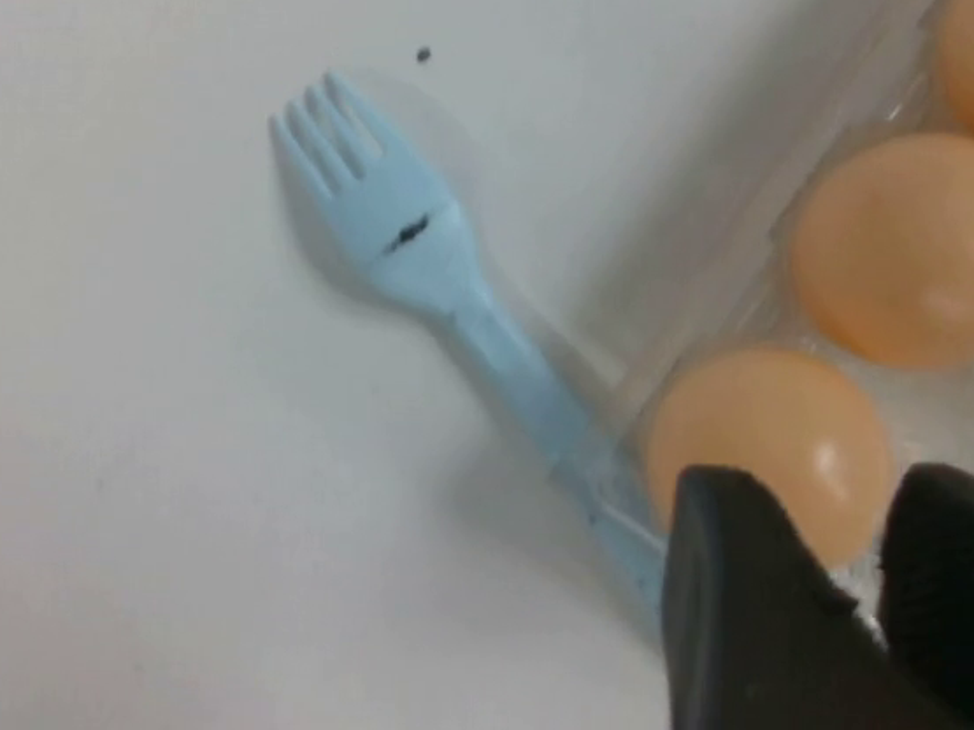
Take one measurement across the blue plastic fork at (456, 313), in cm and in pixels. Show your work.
True size ≈ 14.0 cm
Edges: (310, 89), (655, 617)
Apparent size = √((655 − 310)² + (617 − 89)²) = 631 px
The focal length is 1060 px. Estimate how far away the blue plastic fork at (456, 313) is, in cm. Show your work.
Depth = focal length × true size / apparent size = 1060 × 14.0 / 631 = 23.5 cm
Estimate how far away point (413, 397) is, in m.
0.238
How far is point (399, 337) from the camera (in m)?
0.236
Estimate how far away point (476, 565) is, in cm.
24.7
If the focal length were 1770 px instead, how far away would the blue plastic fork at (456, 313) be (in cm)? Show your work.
Depth = focal length × true size / apparent size = 1770 × 14.0 / 631 = 39.3 cm
